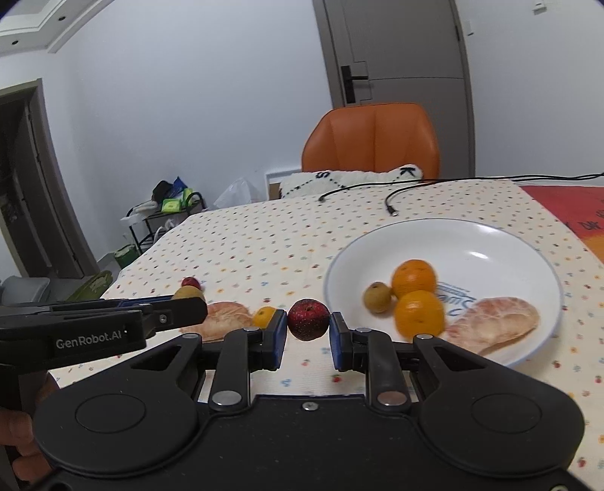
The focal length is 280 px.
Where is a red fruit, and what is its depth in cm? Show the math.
Location: (307, 316)
Endpoints: (308, 299), (308, 340)
Size in pixels = 340 - 299 = 41 px
Physical size ≈ 2.1 cm
Distance from the camera = focal length × physical size / size in pixels = 280 × 2.1 / 41 = 14.3 cm
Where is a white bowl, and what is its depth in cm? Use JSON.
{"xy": [479, 261], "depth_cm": 25.8}
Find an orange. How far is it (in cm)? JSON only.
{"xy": [418, 312], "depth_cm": 18.7}
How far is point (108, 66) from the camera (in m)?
1.457
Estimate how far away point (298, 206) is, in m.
0.534
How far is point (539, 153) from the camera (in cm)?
85.4
